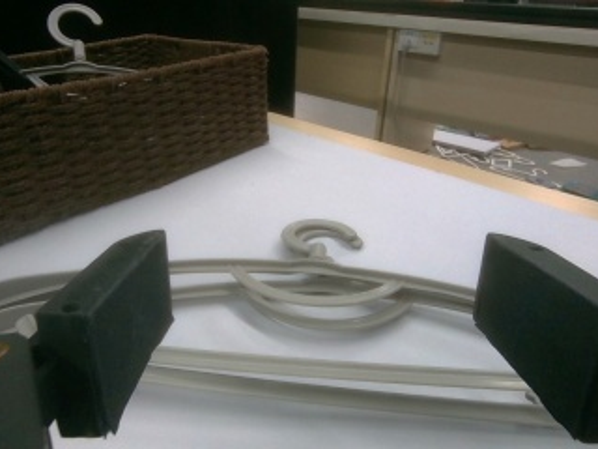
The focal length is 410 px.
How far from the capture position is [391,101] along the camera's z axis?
1.886 meters

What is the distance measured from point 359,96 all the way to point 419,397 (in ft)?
6.216

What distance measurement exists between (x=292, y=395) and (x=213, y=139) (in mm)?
338

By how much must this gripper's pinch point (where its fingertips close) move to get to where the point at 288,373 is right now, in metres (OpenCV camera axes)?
(-0.011, 0.075, 0.116)

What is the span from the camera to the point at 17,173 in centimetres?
33.0

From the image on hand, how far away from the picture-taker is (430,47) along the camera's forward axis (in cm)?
166.2

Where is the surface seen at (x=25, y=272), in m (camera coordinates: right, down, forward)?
(-0.217, 0.038, 0.312)

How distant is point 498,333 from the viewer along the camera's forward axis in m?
0.098

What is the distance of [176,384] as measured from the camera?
0.220m

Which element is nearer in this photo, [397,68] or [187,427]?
[187,427]

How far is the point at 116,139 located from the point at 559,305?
392 mm

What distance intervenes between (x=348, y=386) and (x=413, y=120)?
1.792 m

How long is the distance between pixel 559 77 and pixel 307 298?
5.208ft

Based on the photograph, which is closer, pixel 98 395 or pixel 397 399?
pixel 98 395

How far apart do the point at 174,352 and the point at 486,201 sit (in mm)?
348

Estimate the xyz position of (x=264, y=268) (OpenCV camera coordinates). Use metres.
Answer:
(-0.026, 0.033, 0.305)

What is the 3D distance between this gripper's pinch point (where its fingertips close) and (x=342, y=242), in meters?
0.249

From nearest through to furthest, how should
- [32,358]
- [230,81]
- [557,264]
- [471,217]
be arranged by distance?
[32,358] < [557,264] < [471,217] < [230,81]

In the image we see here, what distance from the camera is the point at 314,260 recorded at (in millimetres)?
306

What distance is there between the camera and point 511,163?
223.0 centimetres

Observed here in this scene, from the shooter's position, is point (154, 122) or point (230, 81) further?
point (230, 81)

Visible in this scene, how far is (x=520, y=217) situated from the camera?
0.403m

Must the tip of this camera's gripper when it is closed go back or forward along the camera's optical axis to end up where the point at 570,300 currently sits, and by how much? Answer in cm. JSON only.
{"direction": "back", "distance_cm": 3.6}

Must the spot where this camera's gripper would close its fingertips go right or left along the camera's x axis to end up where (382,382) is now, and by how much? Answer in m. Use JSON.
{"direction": "right", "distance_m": 0.043}

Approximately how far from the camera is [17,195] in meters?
0.335

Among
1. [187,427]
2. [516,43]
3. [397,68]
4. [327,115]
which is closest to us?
[187,427]

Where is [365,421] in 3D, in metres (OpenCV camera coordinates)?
(0.035, 0.105, 0.216)
